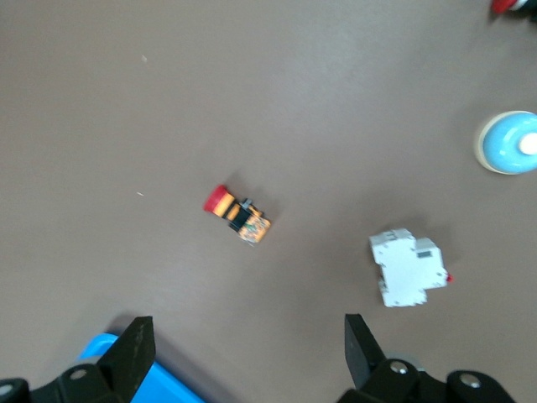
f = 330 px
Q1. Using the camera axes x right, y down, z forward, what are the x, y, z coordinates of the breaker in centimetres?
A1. (14.9, 7.0, 34.8)

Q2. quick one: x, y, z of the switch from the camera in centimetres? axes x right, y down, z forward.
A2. (-3.6, 1.5, 37.9)

